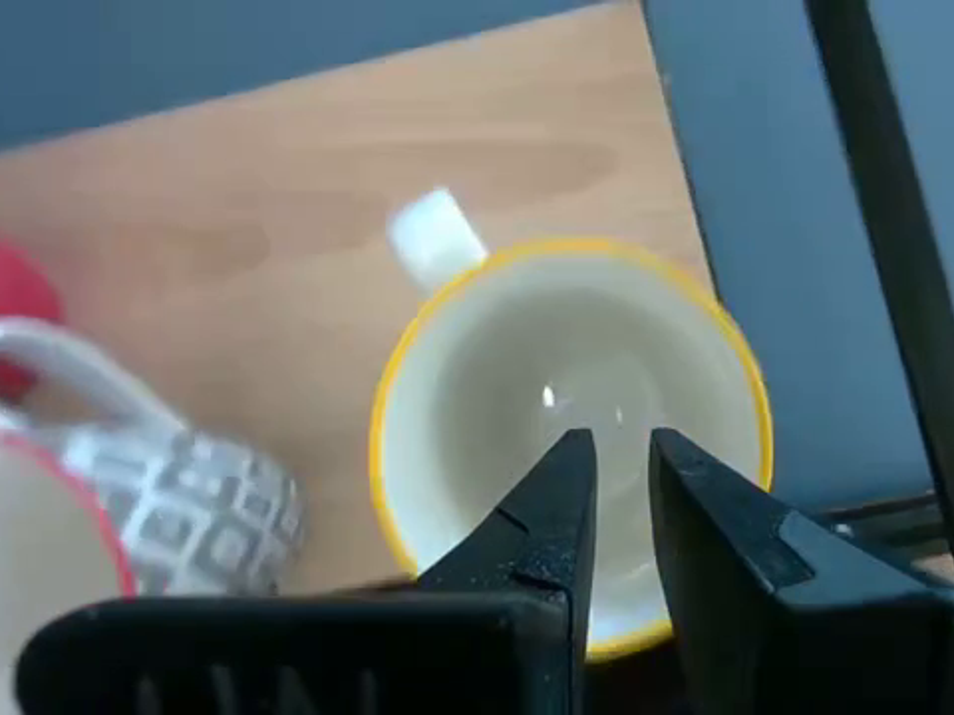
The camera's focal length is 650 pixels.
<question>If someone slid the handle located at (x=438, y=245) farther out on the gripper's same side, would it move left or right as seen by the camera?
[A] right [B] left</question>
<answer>B</answer>
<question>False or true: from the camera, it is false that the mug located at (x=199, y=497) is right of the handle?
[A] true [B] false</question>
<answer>A</answer>
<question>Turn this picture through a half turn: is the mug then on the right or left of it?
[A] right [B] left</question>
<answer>A</answer>
